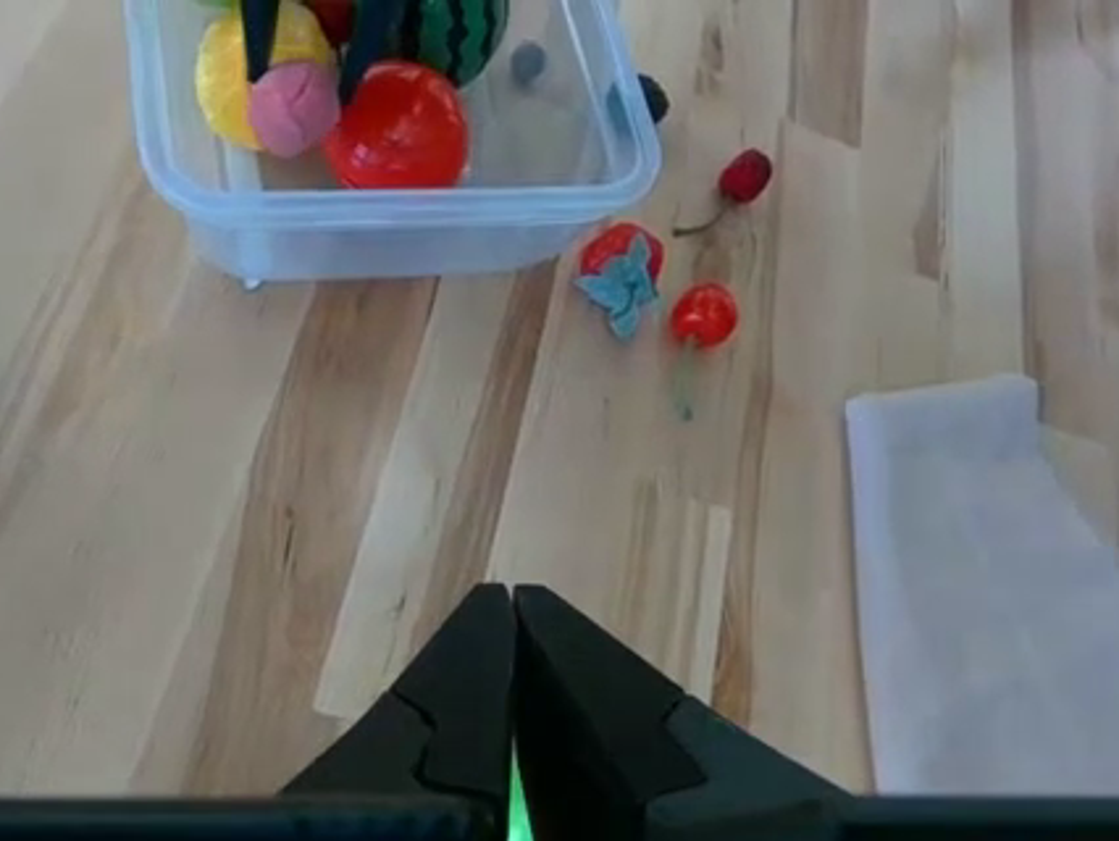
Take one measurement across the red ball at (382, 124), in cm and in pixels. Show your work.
Physical size ~ 4.7 cm
Edge pixels: (337, 124), (466, 124)
Apparent size = 466 - 337 = 129 px
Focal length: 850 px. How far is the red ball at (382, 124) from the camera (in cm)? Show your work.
Depth = focal length * physical size / apparent size = 850 * 4.7 / 129 = 31.0 cm
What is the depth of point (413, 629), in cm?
27.7
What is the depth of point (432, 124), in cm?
30.7
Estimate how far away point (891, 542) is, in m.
0.328
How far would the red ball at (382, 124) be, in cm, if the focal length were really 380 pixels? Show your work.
Depth = focal length * physical size / apparent size = 380 * 4.7 / 129 = 13.8 cm
